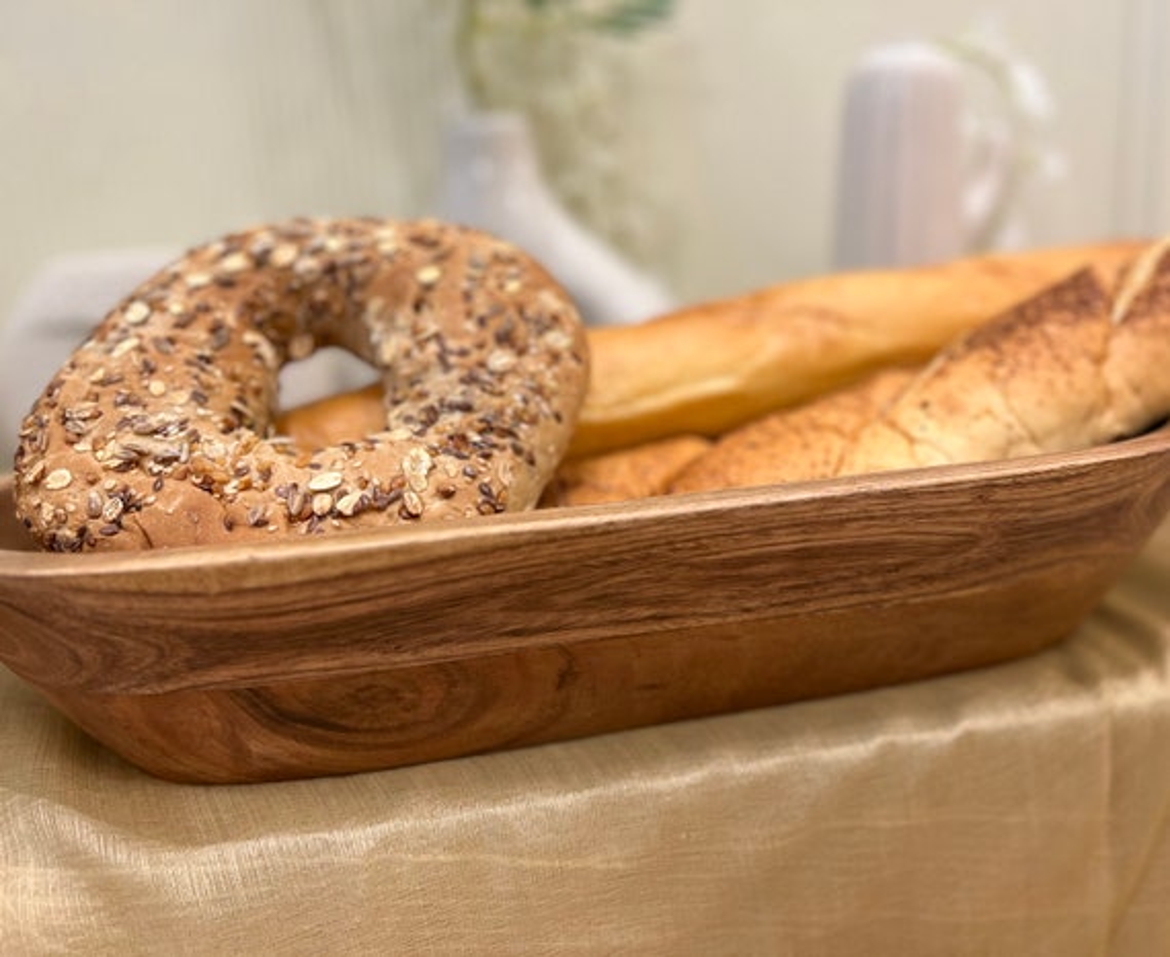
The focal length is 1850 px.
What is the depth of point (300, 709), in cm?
45.7
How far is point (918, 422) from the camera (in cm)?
53.1
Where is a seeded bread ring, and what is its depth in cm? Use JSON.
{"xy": [228, 356], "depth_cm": 51.5}
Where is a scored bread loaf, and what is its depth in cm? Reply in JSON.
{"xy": [770, 346], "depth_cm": 58.5}
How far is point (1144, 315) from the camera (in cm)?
54.0
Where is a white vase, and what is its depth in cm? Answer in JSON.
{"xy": [538, 218], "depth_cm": 97.8}
